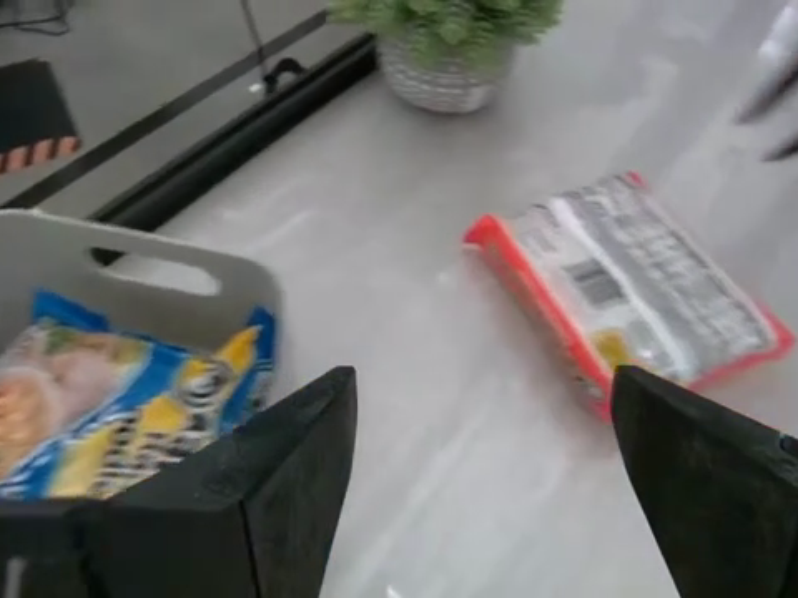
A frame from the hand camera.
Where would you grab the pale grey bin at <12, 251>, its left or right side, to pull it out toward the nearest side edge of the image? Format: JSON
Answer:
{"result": "left"}
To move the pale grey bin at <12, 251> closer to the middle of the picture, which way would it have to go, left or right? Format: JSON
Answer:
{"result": "right"}
